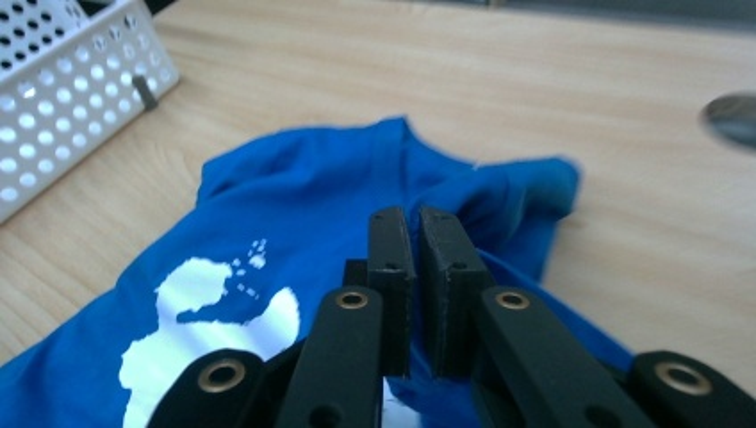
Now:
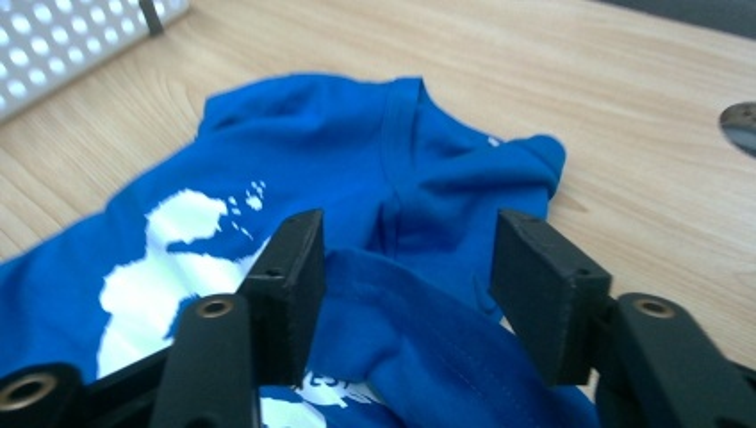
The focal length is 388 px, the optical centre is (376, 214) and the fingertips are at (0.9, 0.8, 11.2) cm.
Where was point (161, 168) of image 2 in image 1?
[165, 239]
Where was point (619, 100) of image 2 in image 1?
[599, 111]
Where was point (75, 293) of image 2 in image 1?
[95, 373]
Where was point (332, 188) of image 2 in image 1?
[330, 236]
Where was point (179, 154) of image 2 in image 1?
[181, 223]
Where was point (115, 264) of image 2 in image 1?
[131, 340]
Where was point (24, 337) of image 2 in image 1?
[49, 425]
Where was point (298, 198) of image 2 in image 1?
[300, 251]
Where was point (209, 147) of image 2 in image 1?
[209, 212]
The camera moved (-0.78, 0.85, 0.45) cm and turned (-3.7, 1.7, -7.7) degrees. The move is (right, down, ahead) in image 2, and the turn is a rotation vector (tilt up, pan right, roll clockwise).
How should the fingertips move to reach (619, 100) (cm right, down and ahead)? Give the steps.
Same point in image 1: (599, 111)
Lens distortion: small
Without the rotation = (599, 111) rotated by (3.7, -1.7, 7.7) degrees = (601, 116)
Shift in x = 601 - 619 = -18 px
Pixels from centre = 601 - 376 = 225 px
Depth = (focal length * move right - pixels from centre * move ahead) / shift = (388 * (-0.78) - 225 * 0.45) / (-18) = (-302.64 - 101.25) / (-18) = -403.89 / (-18) = 22.4 cm
Right of the camera ~ 14.2 cm
Down from the camera ~ -6.7 cm
Offset = (right, down, depth) - fingertips = (14.2, -6.7, 22.4) - (0.9, 0.8, 11.2) = (13.3, -7.5, 11.2) cm
Between the fingers? no
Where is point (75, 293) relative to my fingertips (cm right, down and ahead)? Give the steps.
Same point in image 1: (95, 373)
Lens distortion: small, but there's too little parallax to triangulate reliably
Estimated depth ~ 17.4 cm
Right of the camera = (x - centre x) * depth / focal length = (75 - 376) * 17.4 / 388 = -13.5 cm
Down from the camera = (y - centre y) * depth / focal length = (293 - 214) * 17.4 / 388 = 3.5 cm
Offset = (right, down, depth) - fingertips = (-13.5, 3.5, 17.4) - (0.9, 0.8, 11.2) = (-14.4, 2.7, 6.2) cm
Between the fingers? no
